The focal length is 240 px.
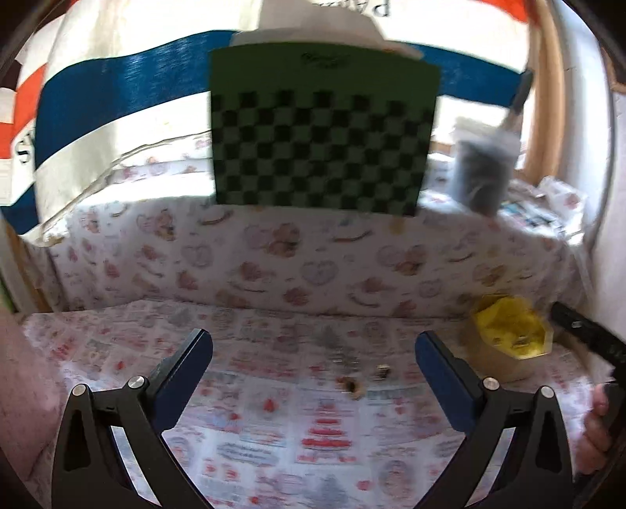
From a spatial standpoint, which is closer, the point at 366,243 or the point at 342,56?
the point at 342,56

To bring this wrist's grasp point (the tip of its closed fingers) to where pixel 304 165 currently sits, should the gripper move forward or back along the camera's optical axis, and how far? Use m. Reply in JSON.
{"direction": "forward", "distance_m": 0.039}

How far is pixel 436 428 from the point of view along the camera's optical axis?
0.157 metres

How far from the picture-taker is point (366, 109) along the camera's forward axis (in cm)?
14.3

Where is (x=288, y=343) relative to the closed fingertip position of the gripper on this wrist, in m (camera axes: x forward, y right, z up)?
(0.113, -0.024, -0.052)

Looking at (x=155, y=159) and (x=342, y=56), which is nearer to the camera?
(x=342, y=56)

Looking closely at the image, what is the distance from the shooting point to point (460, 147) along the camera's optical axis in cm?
21.4

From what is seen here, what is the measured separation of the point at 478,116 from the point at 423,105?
15.4 centimetres

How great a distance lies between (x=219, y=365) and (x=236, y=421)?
0.062m

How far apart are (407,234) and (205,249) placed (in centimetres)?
20.9

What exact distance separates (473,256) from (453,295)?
0.058 m

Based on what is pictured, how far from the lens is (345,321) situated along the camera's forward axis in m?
0.277

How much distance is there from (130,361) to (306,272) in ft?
0.741

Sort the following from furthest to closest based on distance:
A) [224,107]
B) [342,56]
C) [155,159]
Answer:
[155,159]
[224,107]
[342,56]

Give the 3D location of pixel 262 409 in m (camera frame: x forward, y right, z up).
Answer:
(0.176, -0.042, -0.127)

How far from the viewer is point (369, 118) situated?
0.147 metres

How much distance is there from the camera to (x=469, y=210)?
0.726 ft

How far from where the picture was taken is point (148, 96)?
146 mm

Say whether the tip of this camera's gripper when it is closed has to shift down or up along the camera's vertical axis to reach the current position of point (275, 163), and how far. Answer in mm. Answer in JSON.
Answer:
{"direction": "up", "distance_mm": 109}

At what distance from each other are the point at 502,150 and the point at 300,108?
0.721 feet

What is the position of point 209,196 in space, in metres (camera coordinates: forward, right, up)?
(0.211, -0.098, 0.062)

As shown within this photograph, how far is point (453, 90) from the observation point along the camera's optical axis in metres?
0.193

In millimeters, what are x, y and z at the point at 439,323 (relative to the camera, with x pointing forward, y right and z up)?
(274, 166, -81)

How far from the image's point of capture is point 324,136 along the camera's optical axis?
0.512 feet

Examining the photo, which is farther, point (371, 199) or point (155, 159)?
point (155, 159)

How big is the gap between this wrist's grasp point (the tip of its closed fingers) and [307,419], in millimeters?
108

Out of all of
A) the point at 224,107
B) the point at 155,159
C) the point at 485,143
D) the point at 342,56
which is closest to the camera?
the point at 342,56
